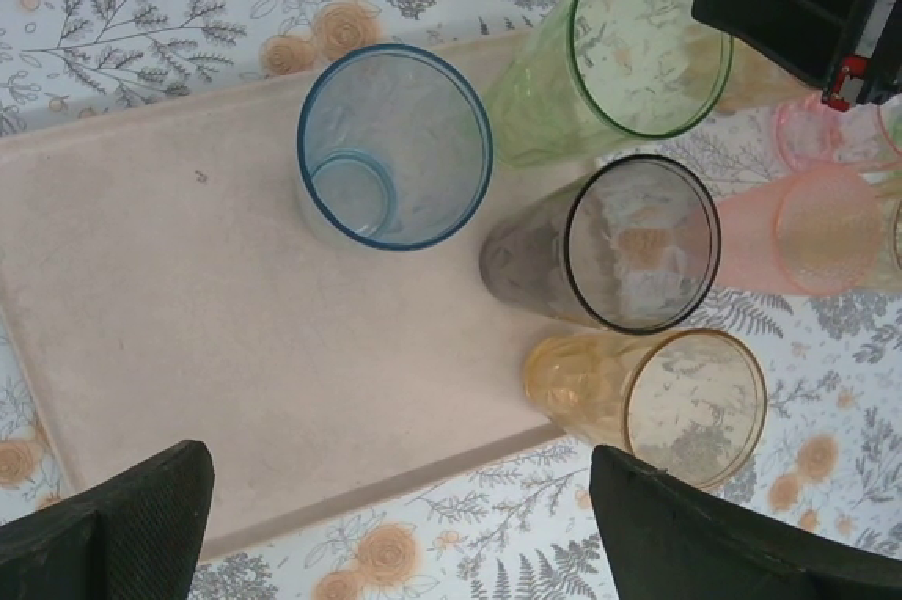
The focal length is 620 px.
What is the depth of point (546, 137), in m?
0.34
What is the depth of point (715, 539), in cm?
8.8
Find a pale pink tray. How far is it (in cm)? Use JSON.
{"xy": [173, 305], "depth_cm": 37.2}
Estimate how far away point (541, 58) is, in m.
0.30
